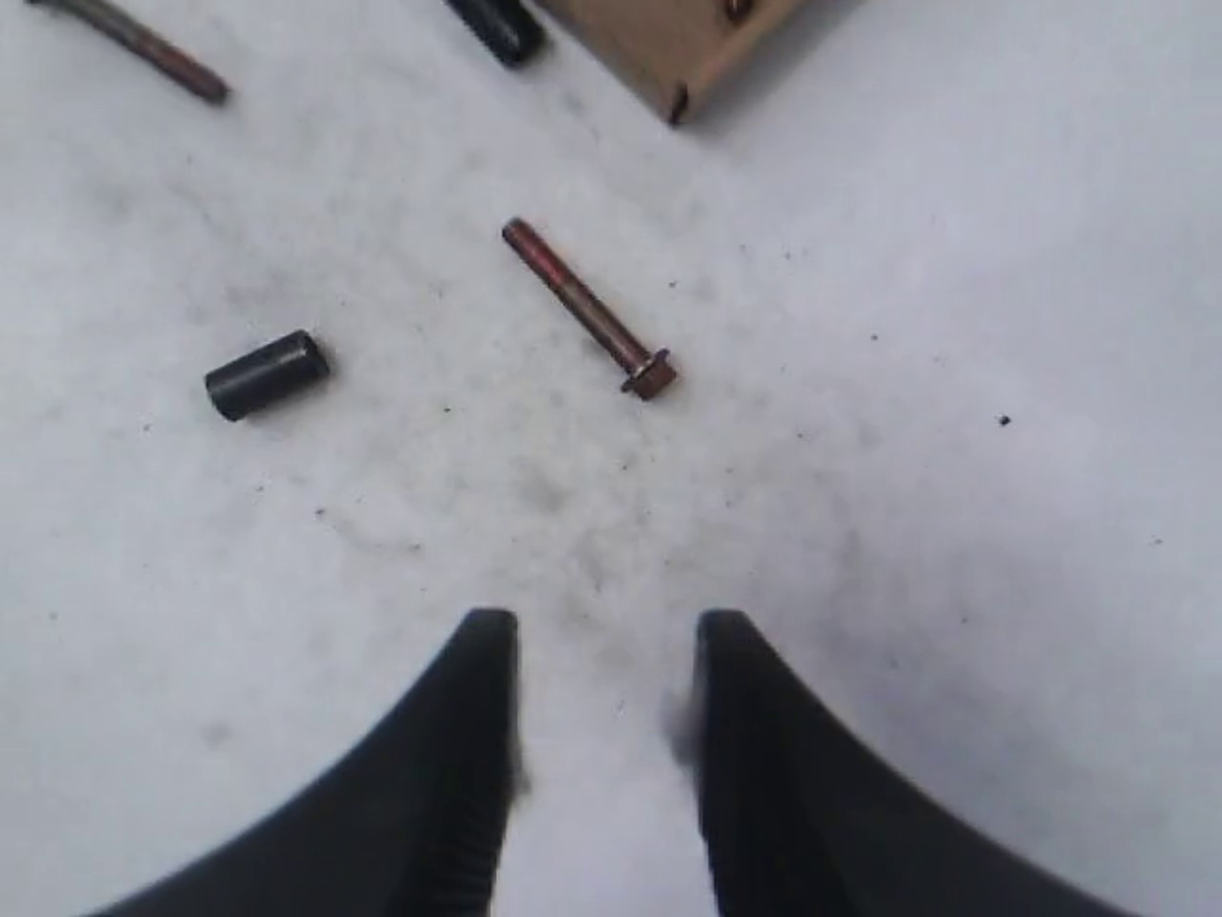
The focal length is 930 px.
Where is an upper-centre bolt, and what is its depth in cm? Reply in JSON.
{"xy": [589, 308], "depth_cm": 29.7}
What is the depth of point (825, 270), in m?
0.306
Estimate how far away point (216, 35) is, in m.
0.305
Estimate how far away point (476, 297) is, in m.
0.306
